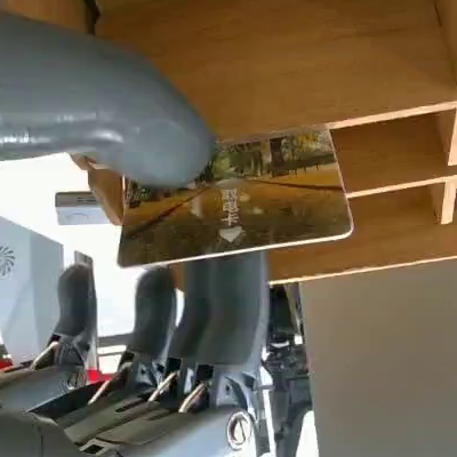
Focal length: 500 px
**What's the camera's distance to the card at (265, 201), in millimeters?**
Maybe 121mm.

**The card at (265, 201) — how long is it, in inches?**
2.2in or so.

